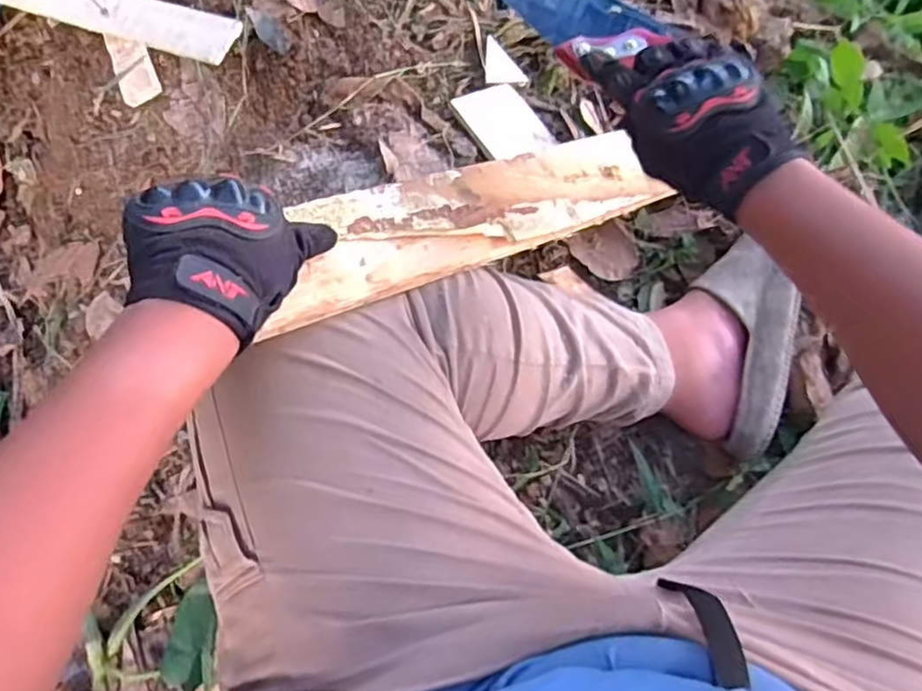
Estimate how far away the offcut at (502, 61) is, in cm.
83.8
